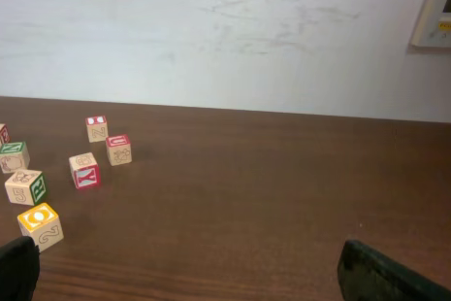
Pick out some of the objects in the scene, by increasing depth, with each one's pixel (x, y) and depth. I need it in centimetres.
wooden alphabet block: [41, 222], 30.1 cm
wooden alphabet block: [23, 186], 35.1 cm
wooden alphabet block: [84, 169], 38.6 cm
wooden alphabet block: [118, 148], 43.5 cm
wooden alphabet block: [96, 126], 49.2 cm

